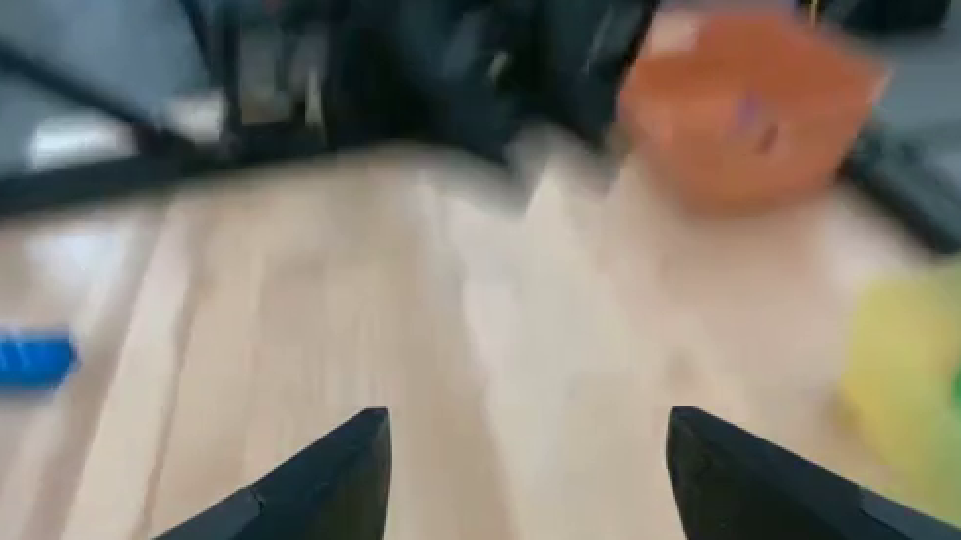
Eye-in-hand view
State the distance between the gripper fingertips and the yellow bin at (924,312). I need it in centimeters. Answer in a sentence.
Right now, the yellow bin at (924,312) is 31 cm from the gripper tips.

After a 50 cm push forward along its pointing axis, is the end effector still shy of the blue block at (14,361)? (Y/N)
N

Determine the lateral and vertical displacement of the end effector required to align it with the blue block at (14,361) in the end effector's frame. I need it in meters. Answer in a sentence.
The sideways and vertical offset from the gripper's axis to the blue block at (14,361) is 0.30 m to the left and 0.11 m down.

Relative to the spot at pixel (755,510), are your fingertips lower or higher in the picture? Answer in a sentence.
In the picture, the fingertips appear higher than the spot at pixel (755,510).

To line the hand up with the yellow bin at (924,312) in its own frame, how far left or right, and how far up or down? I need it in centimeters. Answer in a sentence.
To center the yellow bin at (924,312) on the tool axis, the gripper moves 22 cm to the right and 5 cm down.

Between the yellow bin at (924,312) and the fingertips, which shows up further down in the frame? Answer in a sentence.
The fingertips are further down in the frame.

